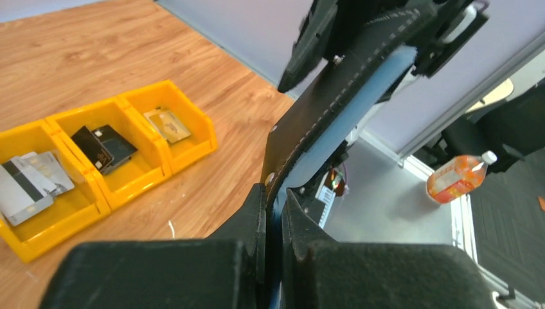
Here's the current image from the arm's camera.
> Camera-to-surface at (110,155) range?
49.3 cm
> depth of the surface at (517,82)
322.0 cm
> Does the surface at (112,37) appear closer to the camera than the surface at (343,64) in this picture?
No
> Quick one: depth of the surface at (506,30)?
62.7 cm
